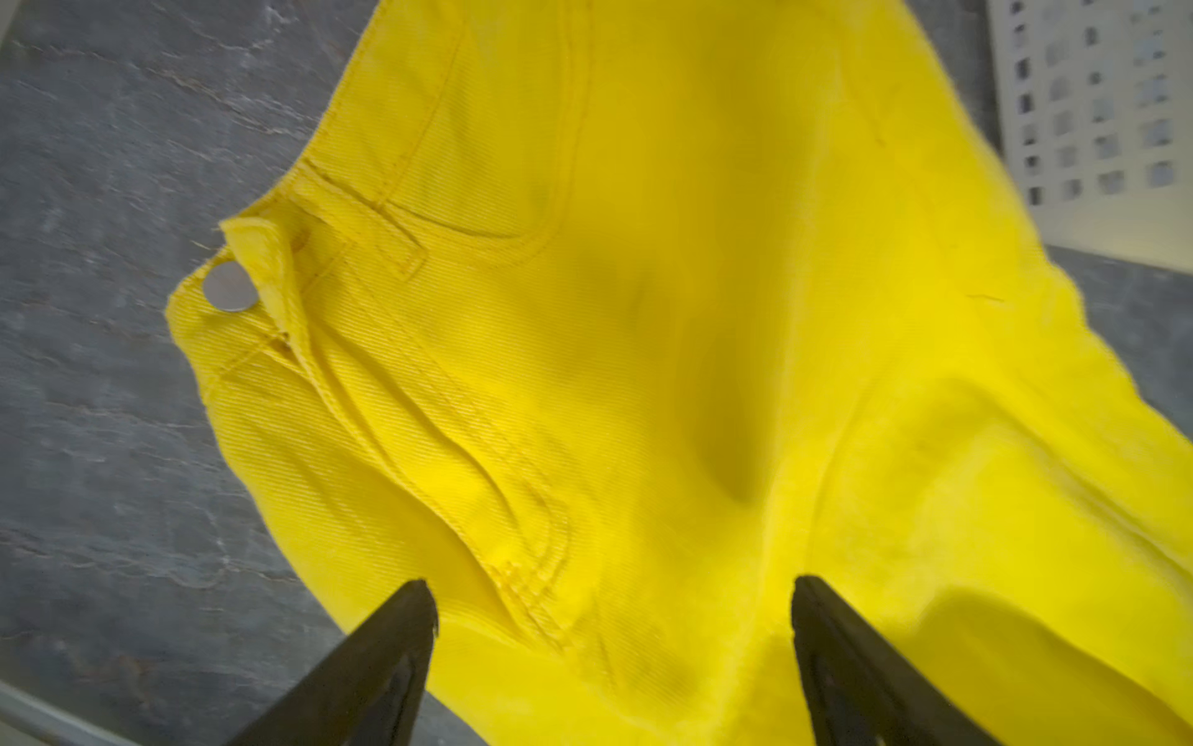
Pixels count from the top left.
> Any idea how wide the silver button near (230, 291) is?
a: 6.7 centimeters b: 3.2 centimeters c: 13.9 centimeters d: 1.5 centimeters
d
